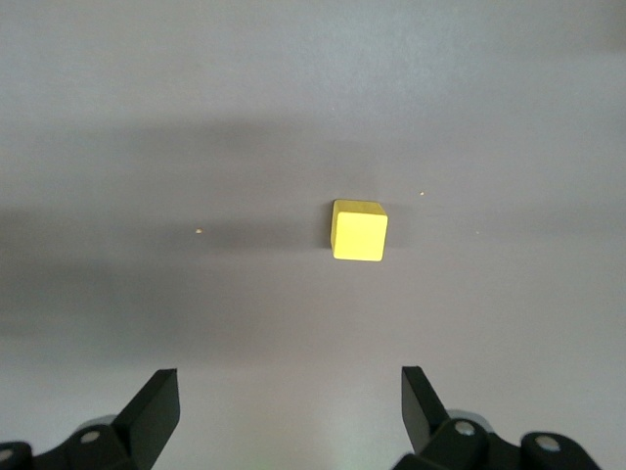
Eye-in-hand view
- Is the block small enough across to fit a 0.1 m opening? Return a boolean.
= true
